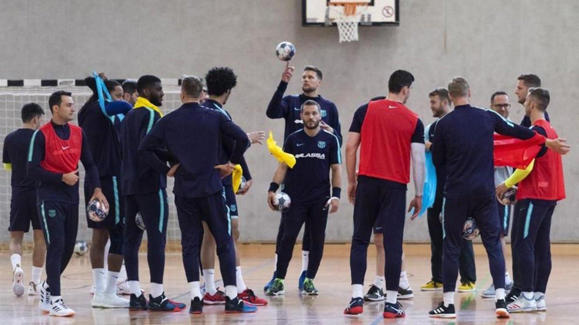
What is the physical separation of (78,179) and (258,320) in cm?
225

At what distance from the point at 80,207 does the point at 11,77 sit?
246 cm

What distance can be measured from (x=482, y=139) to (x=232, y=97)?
1476 centimetres

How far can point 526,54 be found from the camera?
1109 inches

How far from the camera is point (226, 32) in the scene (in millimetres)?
28703

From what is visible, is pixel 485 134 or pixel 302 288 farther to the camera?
pixel 302 288

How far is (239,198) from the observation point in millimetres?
28719

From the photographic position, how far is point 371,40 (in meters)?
28.4

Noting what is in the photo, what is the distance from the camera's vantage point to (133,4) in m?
28.8

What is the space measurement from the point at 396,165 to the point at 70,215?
2.90 m

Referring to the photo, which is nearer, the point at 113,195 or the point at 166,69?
the point at 113,195

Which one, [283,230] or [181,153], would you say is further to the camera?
[283,230]

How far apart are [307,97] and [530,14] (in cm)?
1040

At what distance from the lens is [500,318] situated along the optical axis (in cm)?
1420

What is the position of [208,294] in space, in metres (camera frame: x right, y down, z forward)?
(-0.75, 1.23, 16.16)

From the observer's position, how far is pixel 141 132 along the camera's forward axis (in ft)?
49.4

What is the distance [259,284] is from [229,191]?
11.0 feet

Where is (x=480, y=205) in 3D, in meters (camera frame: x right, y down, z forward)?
(1.56, 0.35, 14.21)

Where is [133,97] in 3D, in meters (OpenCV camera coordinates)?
(-1.58, -0.66, 17.64)

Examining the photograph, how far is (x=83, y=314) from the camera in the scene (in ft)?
49.9

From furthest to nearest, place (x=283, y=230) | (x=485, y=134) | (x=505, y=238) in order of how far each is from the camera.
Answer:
(x=505, y=238), (x=283, y=230), (x=485, y=134)

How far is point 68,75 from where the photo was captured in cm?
2891

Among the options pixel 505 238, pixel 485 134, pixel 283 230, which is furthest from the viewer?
pixel 505 238
